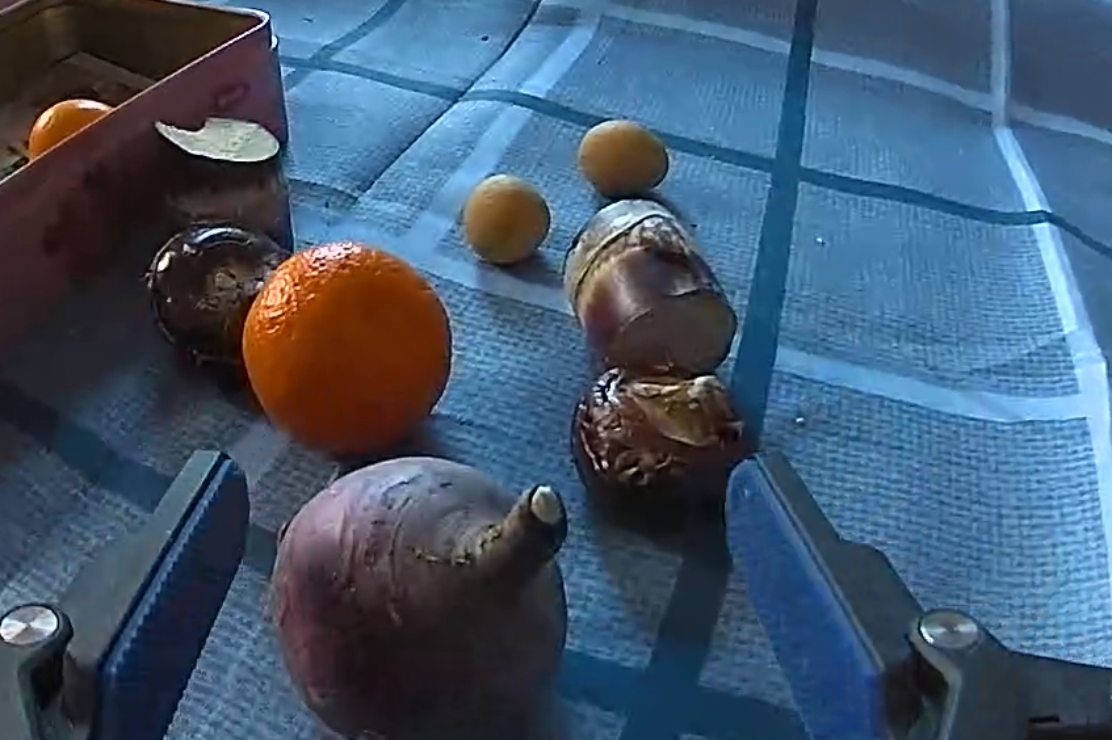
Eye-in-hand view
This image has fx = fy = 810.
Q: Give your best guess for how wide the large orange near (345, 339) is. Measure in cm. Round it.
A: 4 cm
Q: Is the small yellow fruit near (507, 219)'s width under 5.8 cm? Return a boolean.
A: true
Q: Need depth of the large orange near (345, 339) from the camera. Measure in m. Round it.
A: 0.16 m
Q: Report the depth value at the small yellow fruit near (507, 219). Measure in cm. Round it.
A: 23 cm
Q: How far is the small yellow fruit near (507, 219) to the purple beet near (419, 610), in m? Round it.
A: 0.14 m
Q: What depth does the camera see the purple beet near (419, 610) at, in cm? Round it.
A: 11 cm
